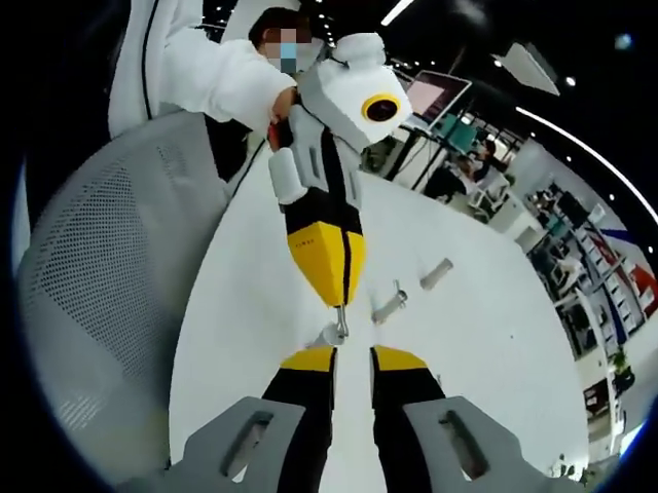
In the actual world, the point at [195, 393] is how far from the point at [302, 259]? 17.5 cm.
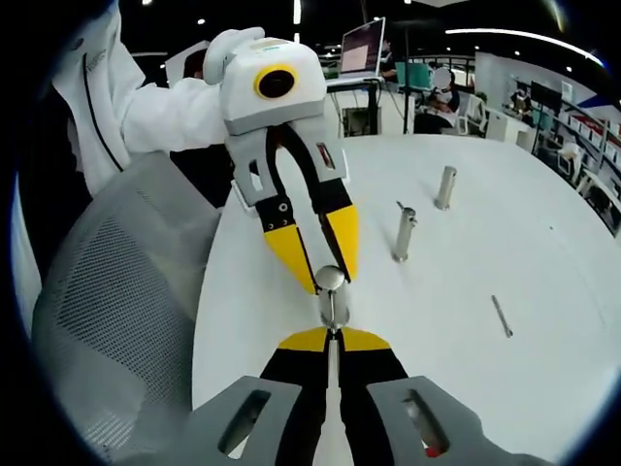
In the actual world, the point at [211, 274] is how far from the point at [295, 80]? 22.5 cm.
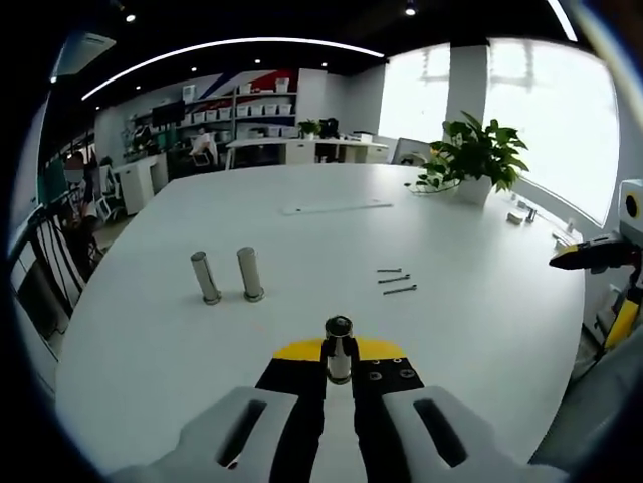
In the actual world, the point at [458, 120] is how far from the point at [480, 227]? 250.8 cm.
